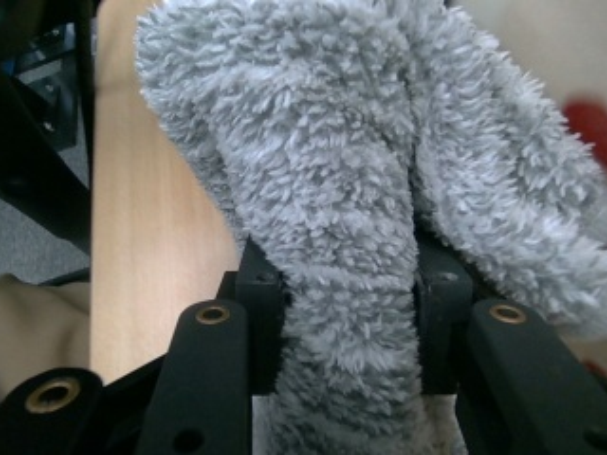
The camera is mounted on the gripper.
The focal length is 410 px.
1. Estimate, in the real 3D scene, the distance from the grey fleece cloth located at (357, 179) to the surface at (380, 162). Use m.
The straight-line distance between the grey fleece cloth located at (357, 179) and the surface at (380, 162) is 0.006 m.
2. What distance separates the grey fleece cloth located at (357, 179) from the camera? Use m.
The grey fleece cloth located at (357, 179) is at a depth of 0.079 m.
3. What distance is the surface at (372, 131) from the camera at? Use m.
From the lens, the surface at (372, 131) is about 0.081 m away.
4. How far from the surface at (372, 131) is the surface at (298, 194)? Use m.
The direct distance between the surface at (298, 194) and the surface at (372, 131) works out to 0.019 m.
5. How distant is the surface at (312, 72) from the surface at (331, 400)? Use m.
The straight-line distance between the surface at (331, 400) and the surface at (312, 72) is 0.063 m.
